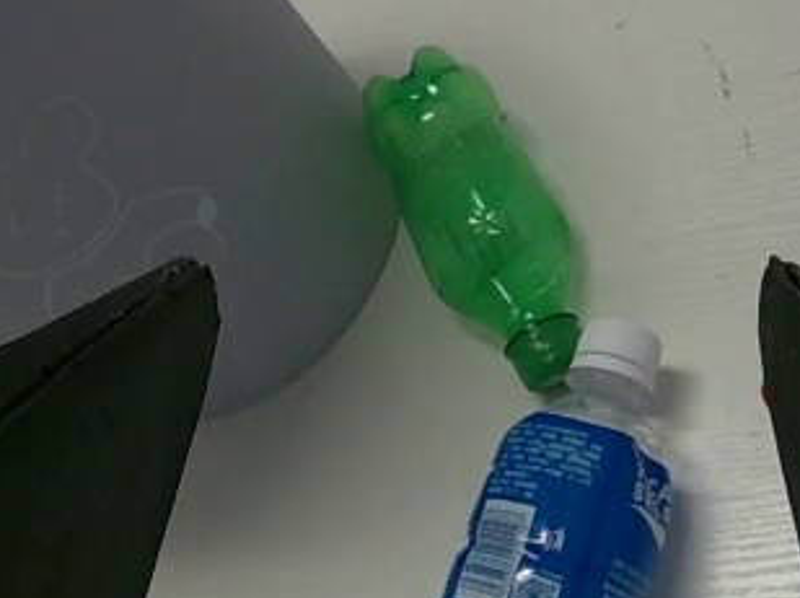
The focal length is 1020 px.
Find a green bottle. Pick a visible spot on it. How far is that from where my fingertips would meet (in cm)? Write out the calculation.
Where the fingertips would meet: pixel (486, 286), depth ≈ 14.9 cm
Green bottle: pixel (490, 234), depth ≈ 41.6 cm
Ahead = object depth - fingertip depth = 41.6 - 14.9 = 26.7 cm
Right of the fingertips ≈ -1.0 cm
Down from the fingertips ≈ 0.8 cm
Total distance = √(ahead² + right² + down²) = √(26.7² + (-1.0)² + 0.8²) = 26.7 cm
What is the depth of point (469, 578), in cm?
31.5
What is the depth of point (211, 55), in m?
0.376
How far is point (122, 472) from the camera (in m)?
0.116
